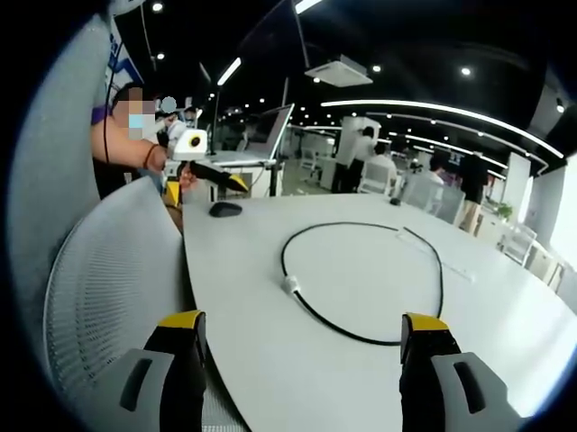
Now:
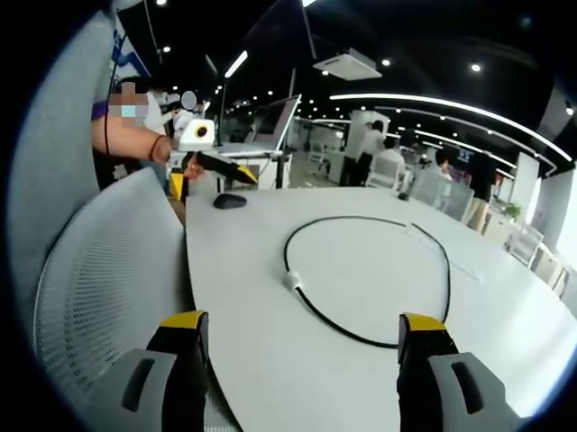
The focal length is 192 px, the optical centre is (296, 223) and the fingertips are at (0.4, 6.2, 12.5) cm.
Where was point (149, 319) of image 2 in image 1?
[153, 323]
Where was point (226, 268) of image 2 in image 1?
[226, 274]
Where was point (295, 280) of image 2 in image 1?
[293, 284]
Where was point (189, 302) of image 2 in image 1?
[190, 307]
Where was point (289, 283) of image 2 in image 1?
[287, 287]
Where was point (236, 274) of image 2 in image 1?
[236, 280]
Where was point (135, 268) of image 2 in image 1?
[138, 274]
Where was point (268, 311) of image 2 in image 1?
[268, 314]
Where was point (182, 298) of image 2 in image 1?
[183, 302]
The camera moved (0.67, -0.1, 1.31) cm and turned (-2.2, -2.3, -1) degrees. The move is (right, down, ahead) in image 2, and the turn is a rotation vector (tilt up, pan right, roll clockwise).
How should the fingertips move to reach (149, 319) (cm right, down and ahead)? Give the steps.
In image 1: (153, 323)
Lens distortion: too large to triangulate
Estimated depth ≈ 14.7 cm
Right of the camera ≈ -16.7 cm
Down from the camera ≈ 10.9 cm
Offset = (right, down, depth) − fingertips = (-16.7, 10.9, 14.7) − (0.4, 6.2, 12.5) = (-17.1, 4.7, 2.2) cm
Is that point where the fingertips would close? no
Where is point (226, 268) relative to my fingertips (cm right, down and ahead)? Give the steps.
In image 1: (226, 274)
Lens distortion: small
With the camera's turn undone = (226, 274) rotated by (2.2, 2.3, 1) degrees = (234, 264)
Shift in x = 234 − 226 = 8 px, too small to triangulate
Estimated depth ≈ 30.1 cm
Right of the camera ≈ -11.8 cm
Down from the camera ≈ 7.5 cm
Offset = (right, down, depth) − fingertips = (-11.8, 7.5, 30.1) − (0.4, 6.2, 12.5) = (-12.2, 1.3, 17.6) cm
Is that point where the fingertips would close? no
